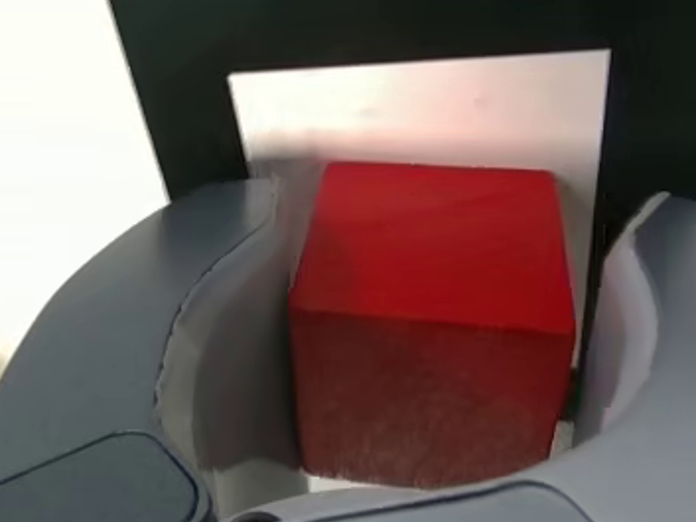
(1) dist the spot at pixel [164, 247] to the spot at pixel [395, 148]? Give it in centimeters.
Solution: The distance of the spot at pixel [164, 247] from the spot at pixel [395, 148] is about 5.2 centimetres.
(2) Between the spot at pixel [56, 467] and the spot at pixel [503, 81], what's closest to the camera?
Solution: Of the spot at pixel [56, 467] and the spot at pixel [503, 81], the camera is closer to the spot at pixel [56, 467].
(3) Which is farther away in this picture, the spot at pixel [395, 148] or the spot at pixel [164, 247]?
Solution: As for the spot at pixel [395, 148] and the spot at pixel [164, 247], the farther away is the spot at pixel [395, 148].
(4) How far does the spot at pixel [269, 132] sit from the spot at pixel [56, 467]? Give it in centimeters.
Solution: Taking depth into account, the spot at pixel [56, 467] and the spot at pixel [269, 132] are 8.0 centimetres apart.
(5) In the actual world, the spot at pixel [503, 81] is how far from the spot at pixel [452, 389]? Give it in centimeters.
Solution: The straight-line distance between the spot at pixel [503, 81] and the spot at pixel [452, 389] is 5.0 centimetres.
